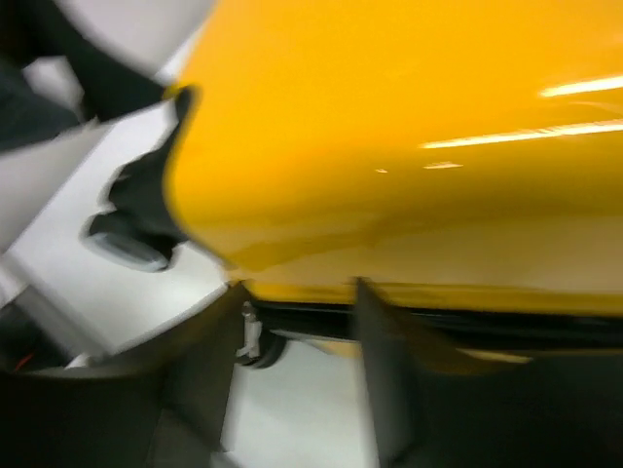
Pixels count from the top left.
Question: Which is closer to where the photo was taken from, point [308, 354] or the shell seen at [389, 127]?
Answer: shell seen at [389, 127]

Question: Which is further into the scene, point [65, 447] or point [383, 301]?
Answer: point [383, 301]

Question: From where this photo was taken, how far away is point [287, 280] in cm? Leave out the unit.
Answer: 16.9

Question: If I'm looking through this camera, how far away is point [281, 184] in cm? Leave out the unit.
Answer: 13.0

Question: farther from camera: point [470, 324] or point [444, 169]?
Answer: point [470, 324]

